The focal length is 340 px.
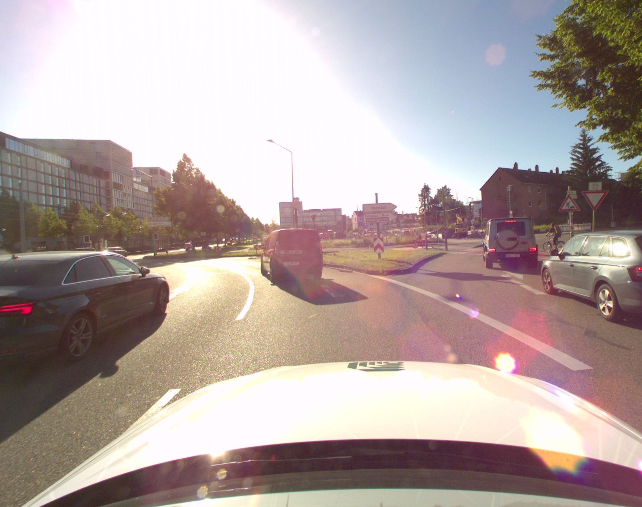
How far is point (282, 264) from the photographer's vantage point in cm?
1121

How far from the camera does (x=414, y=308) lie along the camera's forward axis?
663 centimetres

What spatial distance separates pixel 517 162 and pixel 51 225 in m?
85.4

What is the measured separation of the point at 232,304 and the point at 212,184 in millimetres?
51802

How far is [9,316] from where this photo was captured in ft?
13.4

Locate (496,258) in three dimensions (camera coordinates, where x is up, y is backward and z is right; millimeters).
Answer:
(-218, -12740, 6986)

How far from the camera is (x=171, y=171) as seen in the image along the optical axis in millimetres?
53940

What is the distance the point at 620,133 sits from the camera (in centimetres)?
874

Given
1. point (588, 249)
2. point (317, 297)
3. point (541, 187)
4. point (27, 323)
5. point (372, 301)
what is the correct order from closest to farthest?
point (27, 323) → point (588, 249) → point (372, 301) → point (317, 297) → point (541, 187)

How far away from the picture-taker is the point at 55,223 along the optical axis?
63.8 m

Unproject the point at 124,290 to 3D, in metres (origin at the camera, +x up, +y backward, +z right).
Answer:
(-0.57, -6.06, -3.06)

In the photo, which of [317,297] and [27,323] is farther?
[317,297]

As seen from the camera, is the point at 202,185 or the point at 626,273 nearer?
the point at 626,273

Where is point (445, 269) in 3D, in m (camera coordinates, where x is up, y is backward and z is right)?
(-0.61, -12.63, 4.80)

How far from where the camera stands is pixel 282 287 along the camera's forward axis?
10.2 metres

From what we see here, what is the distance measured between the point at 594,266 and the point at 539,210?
2700 inches

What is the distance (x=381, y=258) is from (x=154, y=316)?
10953 millimetres

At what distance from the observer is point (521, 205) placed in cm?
5967

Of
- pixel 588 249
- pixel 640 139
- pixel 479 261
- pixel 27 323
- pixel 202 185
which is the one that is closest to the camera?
pixel 27 323

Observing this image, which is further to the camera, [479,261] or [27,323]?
[479,261]

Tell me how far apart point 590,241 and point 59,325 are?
8279mm

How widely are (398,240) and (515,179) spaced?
1510 inches

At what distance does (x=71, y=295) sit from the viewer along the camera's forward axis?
15.8 feet
